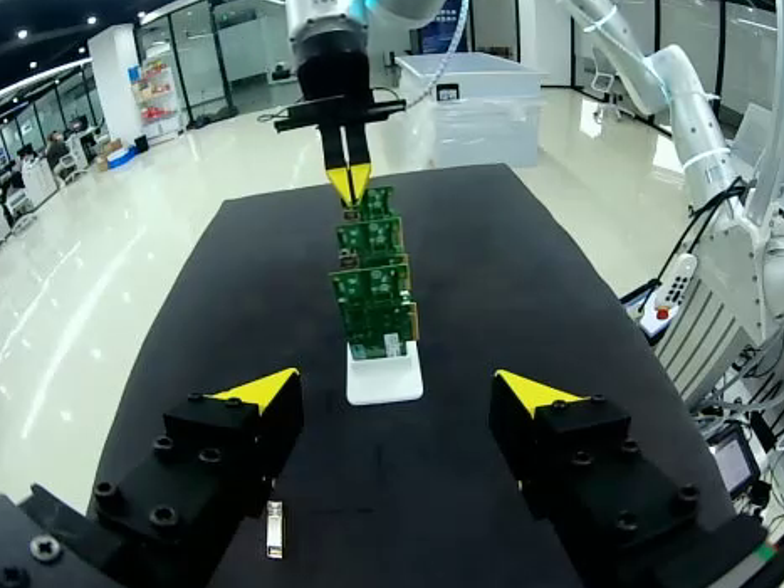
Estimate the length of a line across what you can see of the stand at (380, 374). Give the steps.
Physical size ≈ 8.1 cm
Opposite edges: (346, 377), (420, 371)
Apparent size = √((420 - 346)² + (377 - 371)²) = 74 px
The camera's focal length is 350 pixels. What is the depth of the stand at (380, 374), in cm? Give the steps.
Distance = focal length × physical size / apparent size = 350 × 8.1 / 74 = 38.3 cm
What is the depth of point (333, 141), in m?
0.341
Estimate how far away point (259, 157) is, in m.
3.407
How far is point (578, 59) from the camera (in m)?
4.701
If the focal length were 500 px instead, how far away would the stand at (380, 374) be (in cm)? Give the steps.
Distance = focal length × physical size / apparent size = 500 × 8.1 / 74 = 54.7 cm
